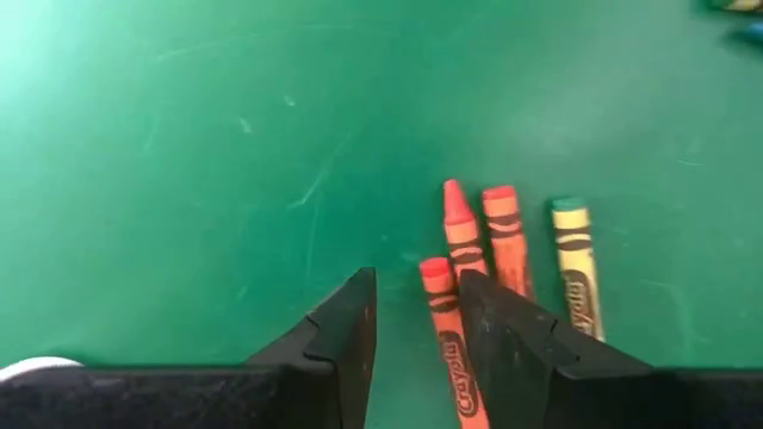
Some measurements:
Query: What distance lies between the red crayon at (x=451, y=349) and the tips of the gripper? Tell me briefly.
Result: The Euclidean distance from the gripper fingertips to the red crayon at (x=451, y=349) is 23 millimeters.
